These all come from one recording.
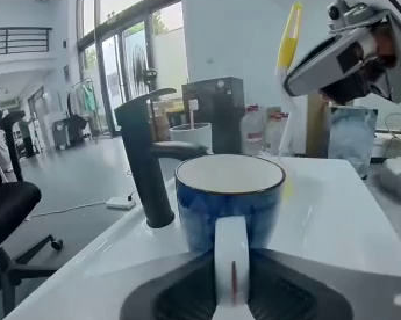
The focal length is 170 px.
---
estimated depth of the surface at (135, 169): 0.2 m
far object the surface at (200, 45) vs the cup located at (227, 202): The surface at (200, 45)
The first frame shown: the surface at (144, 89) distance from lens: 3.3 m
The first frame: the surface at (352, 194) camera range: 0.2 m
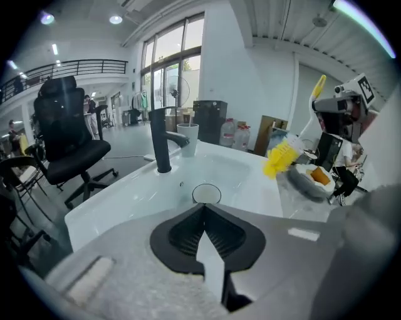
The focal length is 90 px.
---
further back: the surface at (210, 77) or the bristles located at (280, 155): The surface at (210, 77)
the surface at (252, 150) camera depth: 2.3 m
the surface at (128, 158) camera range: 1.2 m
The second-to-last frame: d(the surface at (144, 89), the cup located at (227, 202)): 3.7 m
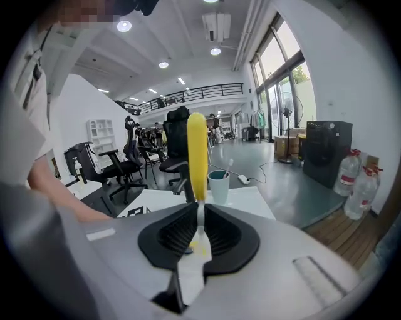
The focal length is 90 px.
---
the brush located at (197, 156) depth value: 0.1 m
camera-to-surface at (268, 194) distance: 0.9 m
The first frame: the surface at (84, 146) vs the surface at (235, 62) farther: The surface at (84, 146)
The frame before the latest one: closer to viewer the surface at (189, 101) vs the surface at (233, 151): The surface at (233, 151)
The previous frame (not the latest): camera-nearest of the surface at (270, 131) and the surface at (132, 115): The surface at (270, 131)
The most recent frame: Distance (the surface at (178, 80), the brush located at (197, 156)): 6.3 m
